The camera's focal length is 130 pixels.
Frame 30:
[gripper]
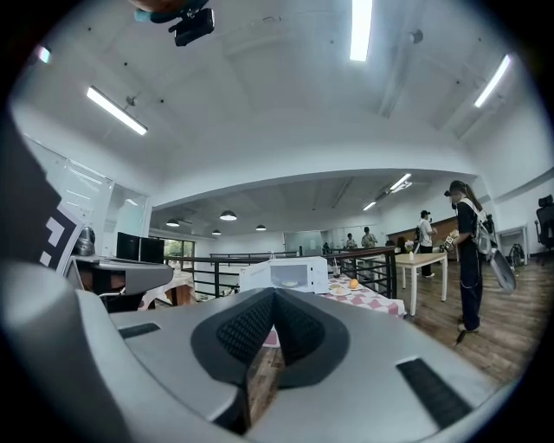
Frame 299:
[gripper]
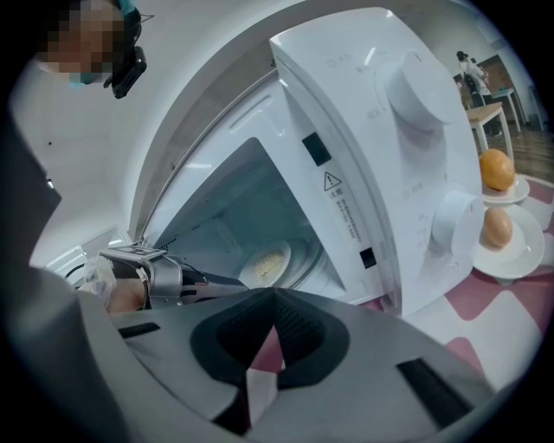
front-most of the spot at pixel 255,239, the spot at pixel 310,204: The spot at pixel 310,204.
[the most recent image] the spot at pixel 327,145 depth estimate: 8 cm.
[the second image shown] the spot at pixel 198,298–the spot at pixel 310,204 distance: 18 cm.
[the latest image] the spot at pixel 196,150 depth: 10 cm.
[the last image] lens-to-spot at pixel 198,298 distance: 15 cm.
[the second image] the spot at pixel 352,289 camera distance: 12 cm.
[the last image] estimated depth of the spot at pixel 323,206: 10 cm.
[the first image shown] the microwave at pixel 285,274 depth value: 108 cm.
